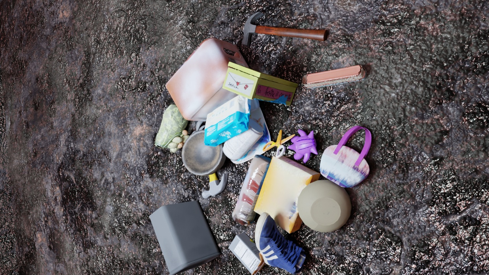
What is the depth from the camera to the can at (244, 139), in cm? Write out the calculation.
Edge pixels: (226, 156), (260, 125)
Real size across the view ≈ 15.2 cm
Apparent size = √((260 - 226)² + (156 - 125)²) = 46 px
Focal length ≈ 350 px
Distance = focal length × real size / apparent size = 350 × 15.2 / 46 = 115.7 cm
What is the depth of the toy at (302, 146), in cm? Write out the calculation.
Edge pixels: (304, 131), (304, 162)
Real size across the view ≈ 9.5 cm
Apparent size = 162 - 131 = 31 px
Distance = focal length × real size / apparent size = 350 × 9.5 / 31 = 107.3 cm
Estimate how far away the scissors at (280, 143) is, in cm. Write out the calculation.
Edge pixels: (292, 134), (278, 158)
Real size across the view ≈ 8.5 cm
Apparent size = √((292 - 278)² + (158 - 134)²) = 28 px
Distance = focal length × real size / apparent size = 350 × 8.5 / 28 = 106.2 cm
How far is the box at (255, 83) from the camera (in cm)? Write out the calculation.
Edge pixels: (225, 76), (293, 98)
Real size across the view ≈ 21.3 cm
Apparent size = √((293 - 225)² + (98 - 76)²) = 71 px
Distance = focal length × real size / apparent size = 350 × 21.3 / 71 = 105.0 cm
